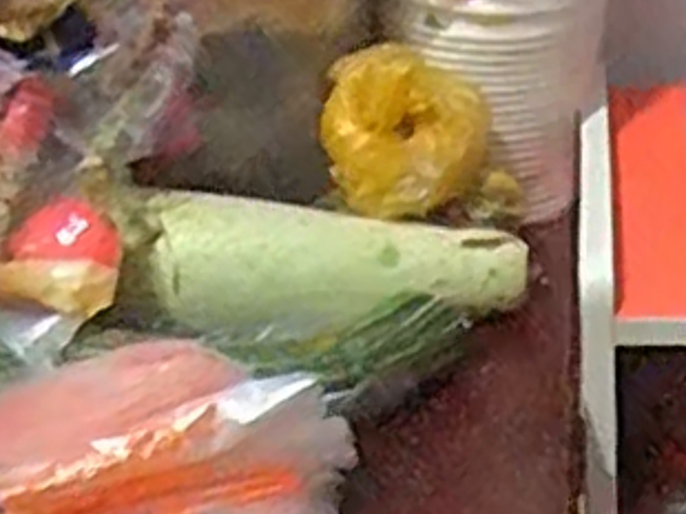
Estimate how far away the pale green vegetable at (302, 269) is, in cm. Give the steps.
Edge pixels: (131, 251), (526, 294)
True size ≈ 21.0 cm
Apparent size = √((526 - 131)² + (294 - 251)²) = 397 px
Focal length ≈ 1300 px
Distance = focal length · true size / apparent size = 1300 · 21.0 / 397 = 68.8 cm
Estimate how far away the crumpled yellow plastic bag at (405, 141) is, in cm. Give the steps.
Edge pixels: (394, 42), (394, 220)
True size ≈ 9.8 cm
Apparent size = 220 - 42 = 178 px
Distance = focal length · true size / apparent size = 1300 · 9.8 / 178 = 71.6 cm
